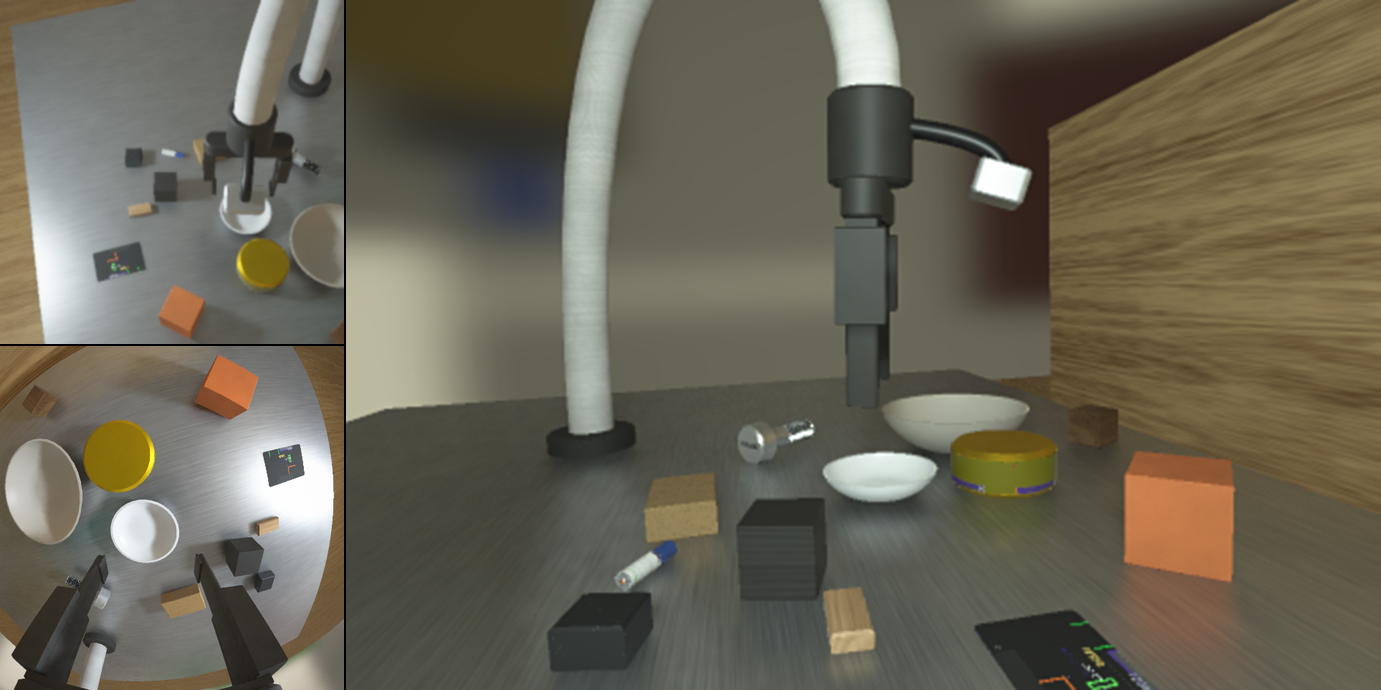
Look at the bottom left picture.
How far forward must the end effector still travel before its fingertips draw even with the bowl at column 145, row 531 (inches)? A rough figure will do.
3 inches from the fingertips.
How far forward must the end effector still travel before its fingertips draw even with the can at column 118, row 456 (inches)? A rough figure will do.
2 inches from the fingertips.
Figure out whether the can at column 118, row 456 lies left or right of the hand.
Left for the can at column 118, row 456.
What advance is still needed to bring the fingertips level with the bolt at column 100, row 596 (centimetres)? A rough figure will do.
Approximately 6 centimetres.
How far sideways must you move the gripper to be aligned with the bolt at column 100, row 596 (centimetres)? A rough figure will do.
My estimate is 9 centimetres left.
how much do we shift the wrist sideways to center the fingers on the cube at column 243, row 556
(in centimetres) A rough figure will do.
For the cube at column 243, row 556: 12 centimetres right.
